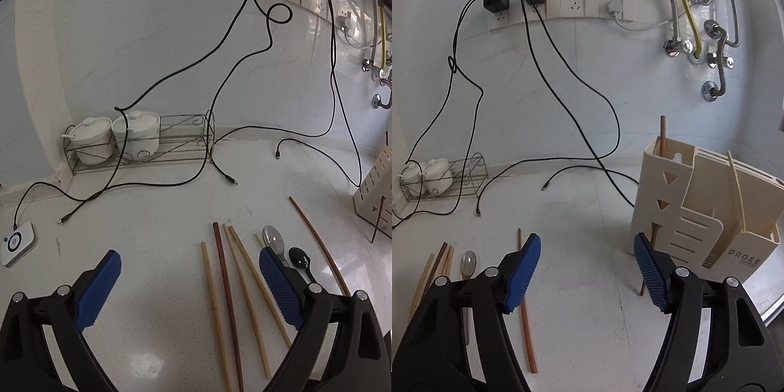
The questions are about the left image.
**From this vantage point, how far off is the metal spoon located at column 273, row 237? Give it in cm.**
25.8

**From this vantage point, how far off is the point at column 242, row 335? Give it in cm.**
17.3

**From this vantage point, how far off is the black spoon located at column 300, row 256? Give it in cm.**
24.1

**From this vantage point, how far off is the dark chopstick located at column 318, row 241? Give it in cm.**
26.5

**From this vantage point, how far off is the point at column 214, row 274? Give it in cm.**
23.0

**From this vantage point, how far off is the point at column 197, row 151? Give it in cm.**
40.9

